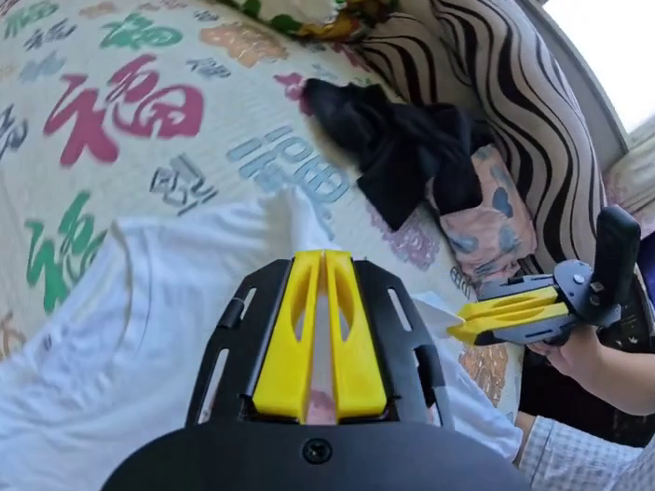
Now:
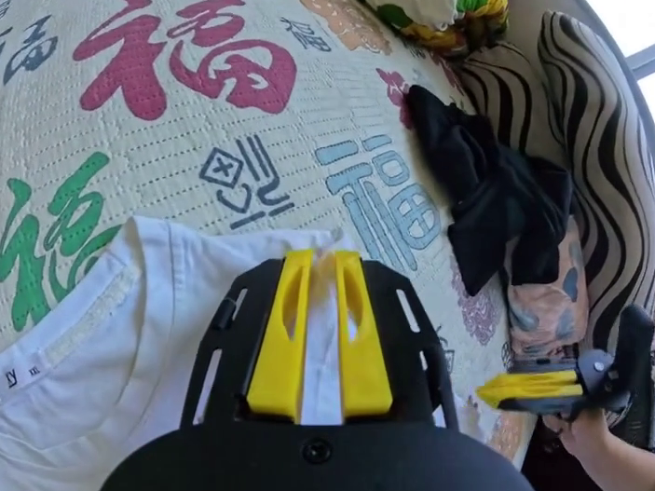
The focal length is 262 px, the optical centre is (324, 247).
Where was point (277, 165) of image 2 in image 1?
[201, 169]
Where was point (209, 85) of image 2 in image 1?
[143, 129]
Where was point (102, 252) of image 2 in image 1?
[100, 248]
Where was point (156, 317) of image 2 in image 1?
[140, 277]
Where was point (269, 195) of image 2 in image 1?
[199, 189]
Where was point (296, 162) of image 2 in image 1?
[215, 164]
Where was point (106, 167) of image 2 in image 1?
[90, 197]
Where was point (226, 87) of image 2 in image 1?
[155, 127]
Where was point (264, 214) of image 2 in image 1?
[198, 203]
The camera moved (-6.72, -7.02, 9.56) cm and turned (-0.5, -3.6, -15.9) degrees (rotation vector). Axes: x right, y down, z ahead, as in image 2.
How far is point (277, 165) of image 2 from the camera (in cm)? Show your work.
Same point in image 1: (201, 169)
Lens distortion: too large to triangulate
Depth by eye: about 24.4 cm
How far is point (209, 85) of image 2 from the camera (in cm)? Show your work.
Same point in image 1: (143, 129)
Lens distortion: too large to triangulate
Depth by eye: about 22.4 cm
